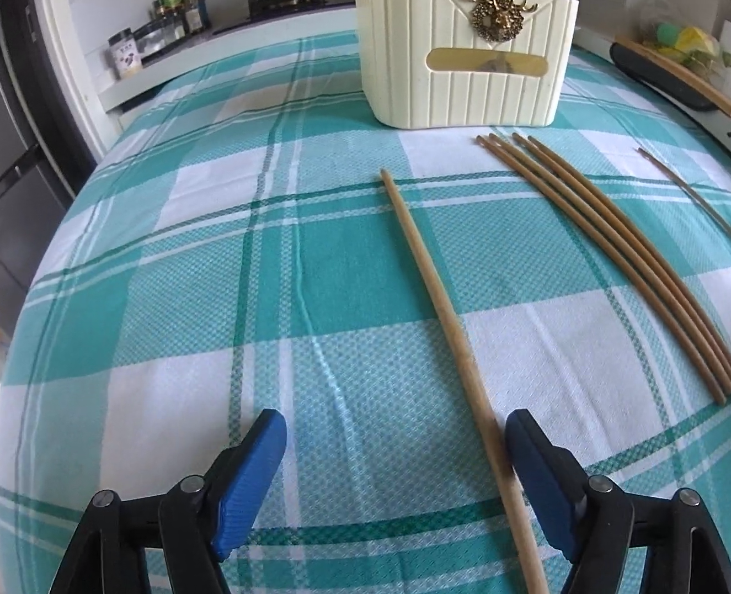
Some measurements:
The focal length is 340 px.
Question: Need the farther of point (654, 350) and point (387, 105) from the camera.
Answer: point (387, 105)

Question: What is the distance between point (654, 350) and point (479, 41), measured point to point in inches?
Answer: roughly 8.6 inches

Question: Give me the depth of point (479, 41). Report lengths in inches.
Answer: roughly 7.0 inches

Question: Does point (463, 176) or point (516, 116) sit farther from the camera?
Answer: point (516, 116)

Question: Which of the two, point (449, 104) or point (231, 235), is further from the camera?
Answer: point (449, 104)

